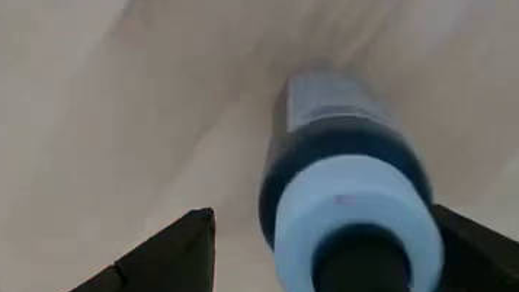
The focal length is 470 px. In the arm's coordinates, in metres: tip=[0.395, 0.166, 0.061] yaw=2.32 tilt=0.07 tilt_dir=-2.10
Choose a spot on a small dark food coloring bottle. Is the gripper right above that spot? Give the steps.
Small dark food coloring bottle: pixel (343, 183)
Going straight down, the gripper lands at: (310, 218)
Offset right in the image ~ 0.003 m
Offset up in the image ~ 0.021 m
Image right, in the arm's axes = (cos(yaw), sin(yaw)) = (cos(2.32), sin(2.32)) = (-0.681, 0.732)
Image up, in the arm's axes = (-sin(yaw), cos(yaw)) = (-0.732, -0.681)
Move = offset right * image right + offset up * image up = 0.003 * (-0.681, 0.732) + 0.021 * (-0.732, -0.681) = (-0.017, -0.012) m
Goal = tip + move = (0.395, 0.166) + (-0.017, -0.012) = (0.378, 0.154) m
Length of the move = sqrt((-0.017)**2 + (-0.012)**2) = 0.021 m
Lined up (within 0.02 m)? 0.021 >= 0.02, so no
